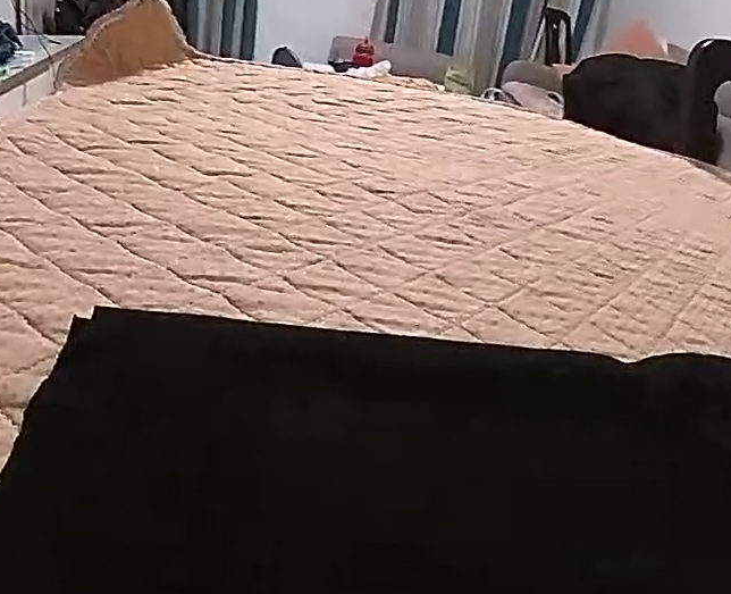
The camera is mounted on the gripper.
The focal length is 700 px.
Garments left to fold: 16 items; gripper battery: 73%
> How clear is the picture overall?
It is rather soft and grainy, with little detail visible in the dark areas.
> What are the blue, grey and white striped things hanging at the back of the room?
They look like curtains.
> Estimate the distance between the camera and pixel (x=511, y=286). (in meters) Leave out the unit.
0.301
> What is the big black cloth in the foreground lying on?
A quilted bed cover
> Which lies at a shorter distance from the camera: the peach quilted cover at (x=335, y=203) or pixel (x=679, y=526)?
pixel (x=679, y=526)
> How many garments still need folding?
There are 16 items left to fold.
